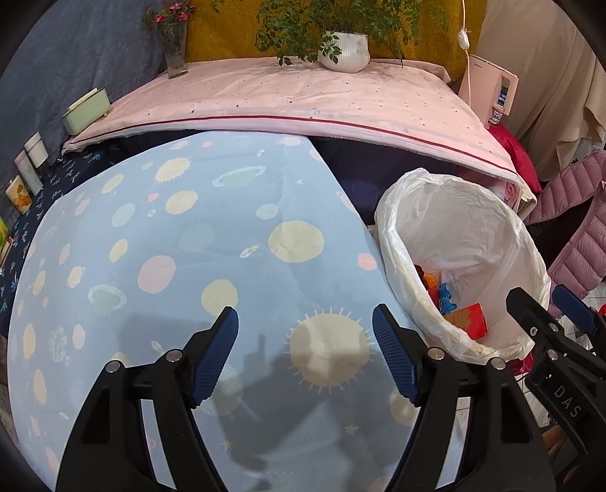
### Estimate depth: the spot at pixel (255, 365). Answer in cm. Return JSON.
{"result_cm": 15.9}

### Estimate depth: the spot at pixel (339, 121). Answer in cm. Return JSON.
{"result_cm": 32.8}

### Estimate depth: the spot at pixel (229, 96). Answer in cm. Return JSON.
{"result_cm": 39.5}

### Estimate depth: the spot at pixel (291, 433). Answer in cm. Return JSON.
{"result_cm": 12.8}

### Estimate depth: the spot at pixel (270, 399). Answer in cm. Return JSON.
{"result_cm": 14.4}

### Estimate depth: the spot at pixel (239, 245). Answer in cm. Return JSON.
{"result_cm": 22.4}

